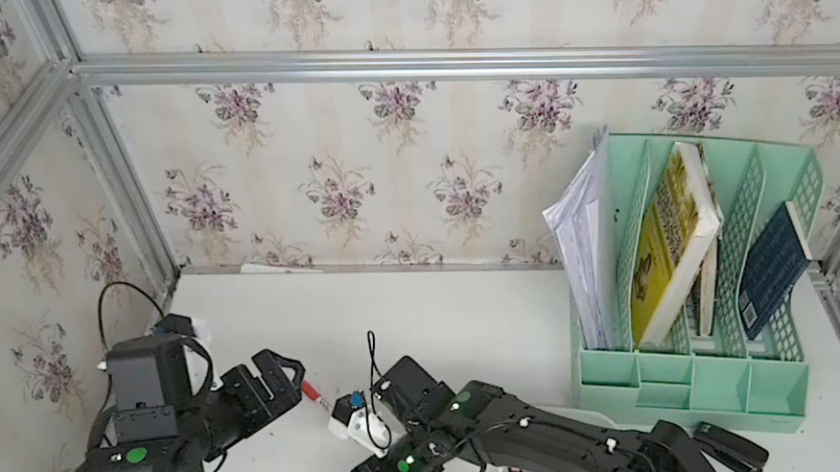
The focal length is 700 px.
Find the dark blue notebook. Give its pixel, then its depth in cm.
(766, 280), 108.7 cm
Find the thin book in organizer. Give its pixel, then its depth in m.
(708, 289), 1.053 m
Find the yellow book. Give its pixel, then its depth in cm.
(665, 284), 99.6 cm
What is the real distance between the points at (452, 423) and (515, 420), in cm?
8.5
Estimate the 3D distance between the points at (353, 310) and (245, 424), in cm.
51.0
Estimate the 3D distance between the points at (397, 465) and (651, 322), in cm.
45.8
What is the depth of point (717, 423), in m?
1.01
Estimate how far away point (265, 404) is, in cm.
70.6
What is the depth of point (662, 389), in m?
1.00
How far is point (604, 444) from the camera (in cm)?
62.3
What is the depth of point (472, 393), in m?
0.75
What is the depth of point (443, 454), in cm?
73.9
